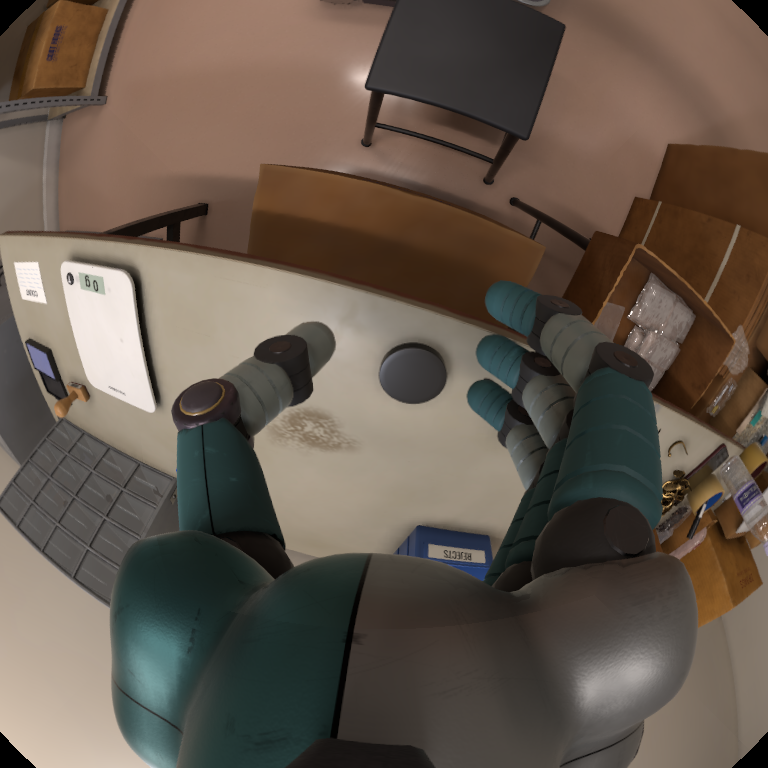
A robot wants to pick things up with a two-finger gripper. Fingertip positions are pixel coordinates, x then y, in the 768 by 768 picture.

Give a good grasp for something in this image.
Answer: [[368, 370], [457, 373]]

